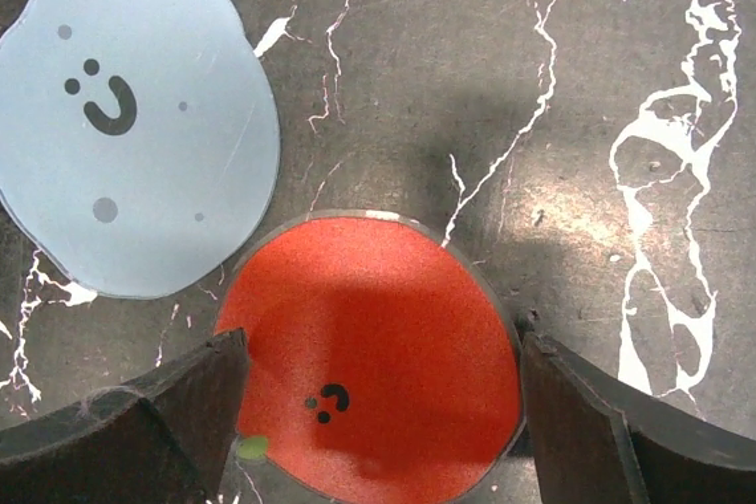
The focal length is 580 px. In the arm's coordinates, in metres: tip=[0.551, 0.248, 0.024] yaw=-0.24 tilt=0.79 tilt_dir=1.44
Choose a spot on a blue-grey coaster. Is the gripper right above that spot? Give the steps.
Blue-grey coaster: pixel (129, 125)
Spot straight below the gripper: (380, 342)
Error right in the image ≈ -0.068 m
Error up in the image ≈ 0.058 m
Image right, in the arm's axes = (cos(yaw), sin(yaw)) = (cos(-0.24), sin(-0.24)) = (0.971, -0.238)
Image up, in the arm's axes = (-sin(yaw), cos(yaw)) = (0.238, 0.971)
Move = error right × image right + error up × image up = -0.068 × (0.971, -0.238) + 0.058 × (0.238, 0.971) = (-0.052, 0.073) m
New position = tip + move = (0.551, 0.248) + (-0.052, 0.073) = (0.499, 0.321) m
Distance to move = √((-0.052)² + 0.073²) = 0.090 m
Lined up (within 0.02 m)? 0.090 ≥ 0.02, so no
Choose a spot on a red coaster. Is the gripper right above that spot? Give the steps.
Red coaster: pixel (382, 406)
Spot straight below the gripper: (380, 342)
Error right in the image ≈ 0.000 m
Error up in the image ≈ -0.017 m
Image right, in the arm's axes = (cos(yaw), sin(yaw)) = (cos(-0.24), sin(-0.24)) = (0.971, -0.238)
Image up, in the arm's axes = (-sin(yaw), cos(yaw)) = (0.238, 0.971)
Move = error right × image right + error up × image up = 0.000 × (0.971, -0.238) + (-0.017) × (0.238, 0.971) = (-0.004, -0.017) m
New position = tip + move = (0.551, 0.248) + (-0.004, -0.017) = (0.547, 0.231) m
Distance to move = √((-0.004)² + (-0.017)²) = 0.017 m
Lined up (within 0.02 m)? 0.017 < 0.02, so yes
